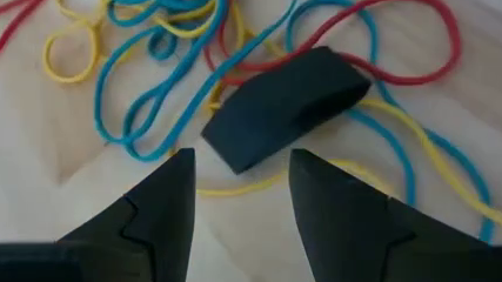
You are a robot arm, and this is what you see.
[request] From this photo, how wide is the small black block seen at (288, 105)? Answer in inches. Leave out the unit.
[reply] 0.9
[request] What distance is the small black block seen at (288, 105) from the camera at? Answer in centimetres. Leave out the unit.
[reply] 11.4
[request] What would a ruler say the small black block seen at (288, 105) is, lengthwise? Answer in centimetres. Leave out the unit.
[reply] 5.3
